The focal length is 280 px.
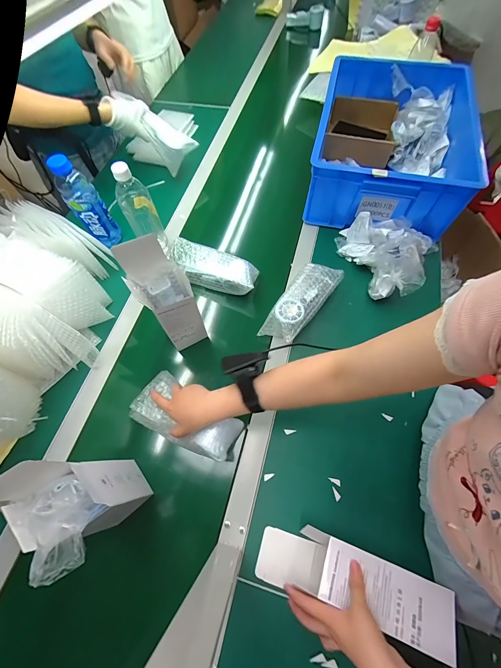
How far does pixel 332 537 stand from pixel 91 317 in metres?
0.583

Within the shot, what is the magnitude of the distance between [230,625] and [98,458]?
0.517 meters

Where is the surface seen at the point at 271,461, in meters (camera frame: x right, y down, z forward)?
(0.037, 0.226, 0.491)

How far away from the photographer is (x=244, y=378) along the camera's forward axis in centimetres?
39.9

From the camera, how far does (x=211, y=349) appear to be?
64.8cm

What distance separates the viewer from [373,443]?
1.656ft

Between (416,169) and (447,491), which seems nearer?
(447,491)

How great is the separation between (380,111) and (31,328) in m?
1.020

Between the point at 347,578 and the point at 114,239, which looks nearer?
the point at 347,578

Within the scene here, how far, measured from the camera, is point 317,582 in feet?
1.344

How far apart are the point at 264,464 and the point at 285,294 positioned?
0.322 meters

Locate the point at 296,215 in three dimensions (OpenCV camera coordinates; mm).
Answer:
(237, -615, 1440)

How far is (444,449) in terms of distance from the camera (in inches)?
13.46

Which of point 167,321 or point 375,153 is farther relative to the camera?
point 375,153

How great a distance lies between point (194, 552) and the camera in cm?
76.5

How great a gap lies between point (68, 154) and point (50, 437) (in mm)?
740

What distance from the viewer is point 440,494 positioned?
0.337m

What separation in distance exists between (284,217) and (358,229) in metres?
0.912

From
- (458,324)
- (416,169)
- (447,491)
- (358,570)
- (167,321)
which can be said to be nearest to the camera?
(458,324)

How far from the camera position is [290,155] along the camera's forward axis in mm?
1100

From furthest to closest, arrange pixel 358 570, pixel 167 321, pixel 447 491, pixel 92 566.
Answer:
1. pixel 92 566
2. pixel 167 321
3. pixel 358 570
4. pixel 447 491

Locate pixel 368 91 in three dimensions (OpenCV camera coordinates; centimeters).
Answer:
(32.1, -66.2, 75.8)

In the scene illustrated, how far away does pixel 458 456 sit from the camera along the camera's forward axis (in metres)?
0.314
